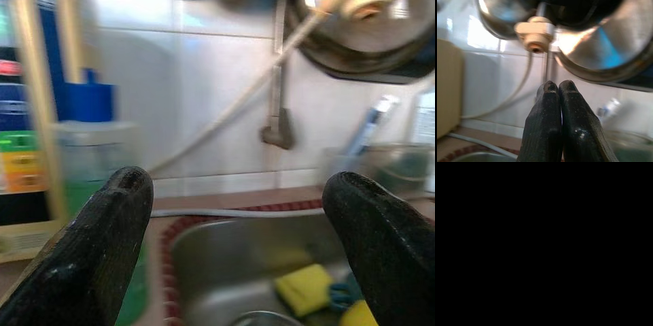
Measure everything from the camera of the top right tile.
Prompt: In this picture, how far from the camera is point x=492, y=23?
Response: approximately 340 mm

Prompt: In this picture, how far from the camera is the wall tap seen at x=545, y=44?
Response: approximately 213 mm

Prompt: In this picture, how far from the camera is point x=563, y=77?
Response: approximately 412 mm

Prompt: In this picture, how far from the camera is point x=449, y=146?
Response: approximately 371 mm

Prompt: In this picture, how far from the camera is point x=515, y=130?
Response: approximately 452 mm

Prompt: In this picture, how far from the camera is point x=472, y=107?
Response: approximately 470 mm

